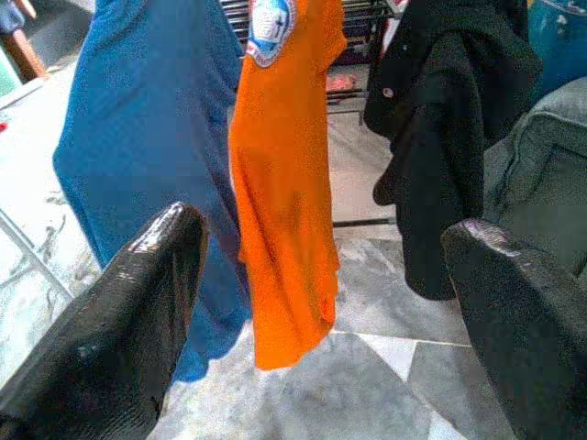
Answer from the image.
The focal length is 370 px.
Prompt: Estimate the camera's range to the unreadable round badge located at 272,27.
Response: approx. 320 mm

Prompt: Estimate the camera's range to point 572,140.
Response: approx. 515 mm

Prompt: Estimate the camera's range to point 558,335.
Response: approx. 61 mm

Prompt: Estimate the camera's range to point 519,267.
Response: approx. 70 mm

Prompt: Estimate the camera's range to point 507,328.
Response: approx. 73 mm

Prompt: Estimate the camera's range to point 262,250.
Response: approx. 375 mm

